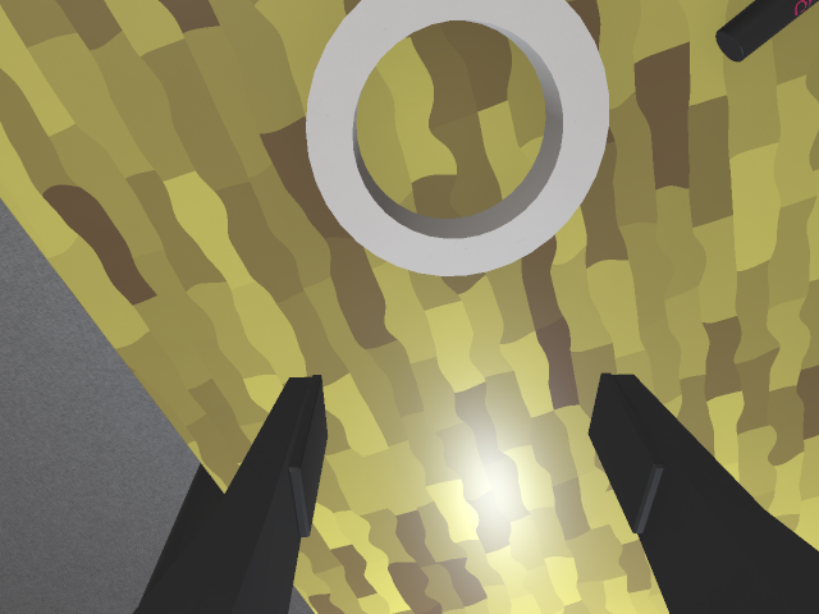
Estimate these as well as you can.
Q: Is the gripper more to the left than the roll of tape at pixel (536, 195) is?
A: Yes
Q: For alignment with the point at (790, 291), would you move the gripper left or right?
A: Right
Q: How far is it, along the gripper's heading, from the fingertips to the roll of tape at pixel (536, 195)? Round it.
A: 10cm
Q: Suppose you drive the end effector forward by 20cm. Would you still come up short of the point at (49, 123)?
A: No
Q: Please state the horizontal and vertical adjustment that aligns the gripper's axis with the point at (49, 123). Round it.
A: Left 15cm and up 4cm
